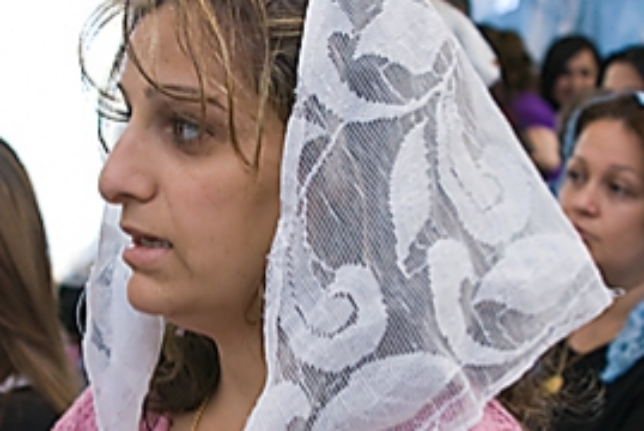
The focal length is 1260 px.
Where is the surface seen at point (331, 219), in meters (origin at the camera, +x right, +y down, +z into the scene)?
(0.01, 0.00, 0.77)

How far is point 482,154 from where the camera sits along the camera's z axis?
2.68 feet

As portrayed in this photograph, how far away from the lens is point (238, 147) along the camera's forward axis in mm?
779

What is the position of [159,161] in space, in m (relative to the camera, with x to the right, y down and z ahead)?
(-0.10, -0.03, 0.79)

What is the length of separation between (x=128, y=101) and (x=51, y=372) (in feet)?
1.93

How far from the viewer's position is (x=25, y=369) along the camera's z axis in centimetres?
132

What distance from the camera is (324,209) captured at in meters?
0.76

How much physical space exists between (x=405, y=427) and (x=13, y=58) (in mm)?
1213

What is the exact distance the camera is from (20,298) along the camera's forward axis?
1338mm

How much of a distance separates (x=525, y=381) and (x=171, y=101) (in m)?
0.49

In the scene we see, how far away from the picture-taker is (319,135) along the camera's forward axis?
756mm

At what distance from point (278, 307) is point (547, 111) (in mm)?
2820

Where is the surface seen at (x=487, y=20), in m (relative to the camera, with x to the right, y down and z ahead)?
(0.43, -0.51, 3.41)

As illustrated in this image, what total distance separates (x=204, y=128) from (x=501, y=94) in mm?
2386

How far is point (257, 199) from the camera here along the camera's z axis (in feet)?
2.59

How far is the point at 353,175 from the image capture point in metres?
0.76

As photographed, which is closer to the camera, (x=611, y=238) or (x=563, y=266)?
(x=563, y=266)

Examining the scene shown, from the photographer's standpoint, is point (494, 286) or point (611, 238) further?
point (611, 238)

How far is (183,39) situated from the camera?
0.78 m

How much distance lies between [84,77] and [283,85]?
25cm
